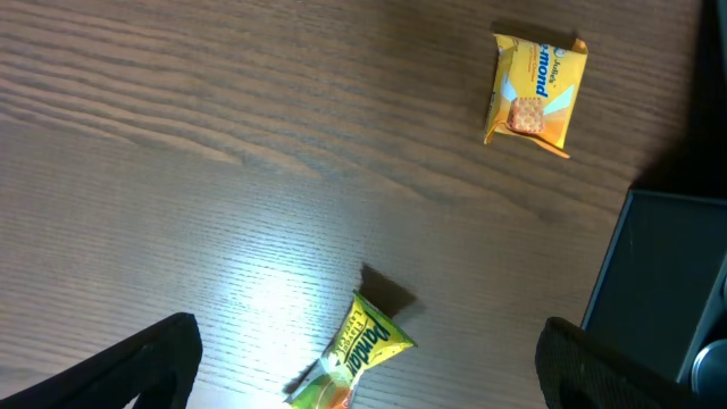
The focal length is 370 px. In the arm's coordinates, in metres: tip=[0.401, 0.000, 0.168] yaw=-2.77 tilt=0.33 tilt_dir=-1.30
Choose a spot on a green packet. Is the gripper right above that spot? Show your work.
Green packet: at (369, 340)
Where the gripper would land: (356, 221)
Gap right in the picture: about 0.009 m
Gap up in the picture: about -0.075 m
Picture right, in the arm's axes = (cos(yaw), sin(yaw)) = (cos(-2.77), sin(-2.77)) = (-0.932, -0.363)
Picture up, in the arm's axes = (-sin(yaw), cos(yaw)) = (0.363, -0.932)
Move = gap right * picture right + gap up * picture up = 0.009 * (-0.932, -0.363) + (-0.075) * (0.363, -0.932) = (-0.036, 0.067) m
Goal = tip + move = (0.401, 0.000) + (-0.036, 0.067) = (0.365, 0.067) m
Distance to move = sqrt((-0.036)^2 + 0.067^2) = 0.076 m
Lined up (within 0.02 m)? 0.076 >= 0.02, so no
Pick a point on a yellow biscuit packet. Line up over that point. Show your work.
Yellow biscuit packet: at (541, 68)
Where the gripper would land: (356, 221)
Gap right in the picture: about 0.115 m
Gap up in the picture: about 0.102 m
Picture right, in the arm's axes = (cos(yaw), sin(yaw)) = (cos(-2.77), sin(-2.77)) = (-0.932, -0.363)
Picture up, in the arm's axes = (-sin(yaw), cos(yaw)) = (0.363, -0.932)
Move = gap right * picture right + gap up * picture up = 0.115 * (-0.932, -0.363) + 0.102 * (0.363, -0.932) = (-0.070, -0.137) m
Goal = tip + move = (0.401, 0.000) + (-0.070, -0.137) = (0.331, -0.137) m
Distance to move = sqrt((-0.070)^2 + (-0.137)^2) = 0.154 m
Lined up to begin with (within 0.02 m)? 0.154 >= 0.02, so no
